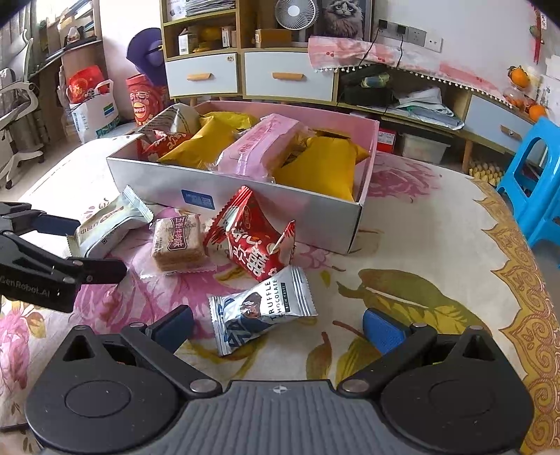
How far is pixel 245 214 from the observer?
16.7cm

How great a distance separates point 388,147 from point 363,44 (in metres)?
0.45

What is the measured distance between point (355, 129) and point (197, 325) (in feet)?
0.93

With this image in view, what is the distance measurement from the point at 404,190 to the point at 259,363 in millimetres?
222

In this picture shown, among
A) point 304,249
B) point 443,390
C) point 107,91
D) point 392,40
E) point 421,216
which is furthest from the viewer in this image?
point 107,91

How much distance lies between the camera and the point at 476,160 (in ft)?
3.06

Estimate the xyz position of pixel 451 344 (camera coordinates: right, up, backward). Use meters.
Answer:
(0.061, -0.035, -0.074)

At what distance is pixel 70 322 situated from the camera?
0.14 metres

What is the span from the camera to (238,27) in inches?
29.25

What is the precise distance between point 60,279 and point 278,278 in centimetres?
13.1

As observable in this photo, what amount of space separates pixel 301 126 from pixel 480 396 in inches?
8.68

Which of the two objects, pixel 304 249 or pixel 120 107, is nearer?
pixel 304 249

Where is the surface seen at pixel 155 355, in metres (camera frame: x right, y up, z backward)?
(-0.038, -0.032, -0.067)

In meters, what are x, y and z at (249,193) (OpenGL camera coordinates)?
(-0.021, 0.037, -0.172)

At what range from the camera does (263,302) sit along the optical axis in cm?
13.2

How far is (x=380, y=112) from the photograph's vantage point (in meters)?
0.86

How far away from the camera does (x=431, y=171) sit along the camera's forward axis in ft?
0.94

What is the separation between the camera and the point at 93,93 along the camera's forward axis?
3.436 ft

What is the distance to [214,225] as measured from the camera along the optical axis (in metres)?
0.18

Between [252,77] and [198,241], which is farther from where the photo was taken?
[252,77]

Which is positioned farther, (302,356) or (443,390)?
(302,356)

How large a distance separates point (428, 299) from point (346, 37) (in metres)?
1.22

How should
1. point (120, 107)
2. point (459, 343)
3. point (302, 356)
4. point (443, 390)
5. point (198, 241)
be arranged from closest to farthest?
point (443, 390)
point (459, 343)
point (302, 356)
point (198, 241)
point (120, 107)
